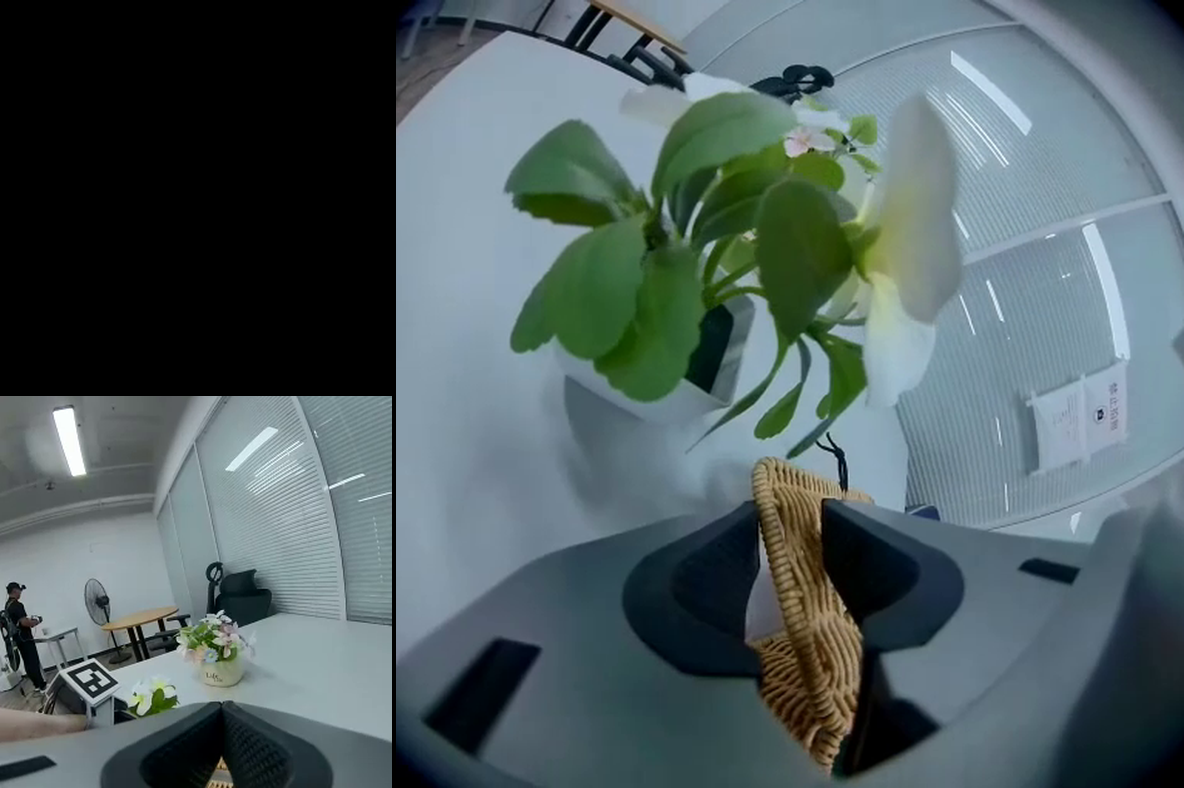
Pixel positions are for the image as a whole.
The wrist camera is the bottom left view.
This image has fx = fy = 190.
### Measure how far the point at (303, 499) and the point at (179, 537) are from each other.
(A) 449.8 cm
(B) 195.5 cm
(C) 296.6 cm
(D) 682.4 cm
B

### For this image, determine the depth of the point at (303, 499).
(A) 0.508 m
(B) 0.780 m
B

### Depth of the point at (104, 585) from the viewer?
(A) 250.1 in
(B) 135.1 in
B

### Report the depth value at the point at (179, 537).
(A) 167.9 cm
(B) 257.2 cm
B

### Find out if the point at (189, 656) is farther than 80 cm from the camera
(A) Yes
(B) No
B

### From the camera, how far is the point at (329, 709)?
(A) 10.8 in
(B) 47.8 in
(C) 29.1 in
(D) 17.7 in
A

